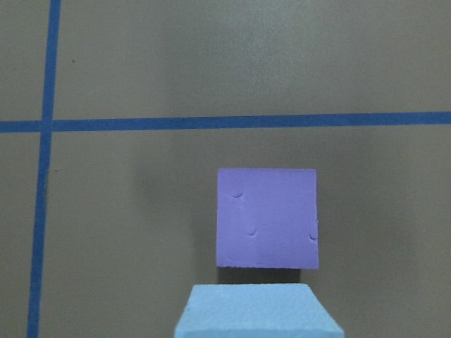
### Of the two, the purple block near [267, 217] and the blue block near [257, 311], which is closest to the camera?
blue block

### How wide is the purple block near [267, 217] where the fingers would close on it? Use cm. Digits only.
6.1

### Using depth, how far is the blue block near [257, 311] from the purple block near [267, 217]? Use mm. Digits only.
71

